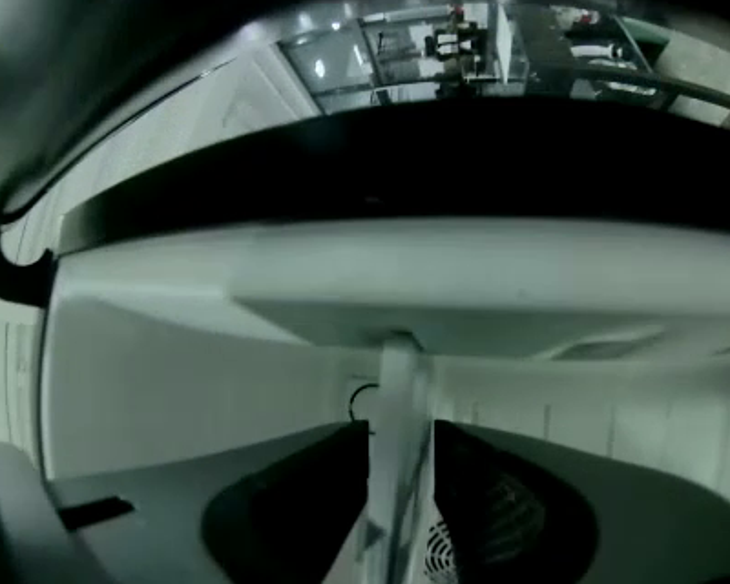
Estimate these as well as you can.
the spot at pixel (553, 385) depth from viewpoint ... 199 mm
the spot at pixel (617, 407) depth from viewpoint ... 175 mm
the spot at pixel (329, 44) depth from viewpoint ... 4295 mm
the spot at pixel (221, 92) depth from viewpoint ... 1679 mm
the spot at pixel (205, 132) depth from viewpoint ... 1620 mm
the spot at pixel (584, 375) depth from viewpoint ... 191 mm
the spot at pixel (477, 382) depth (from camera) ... 219 mm
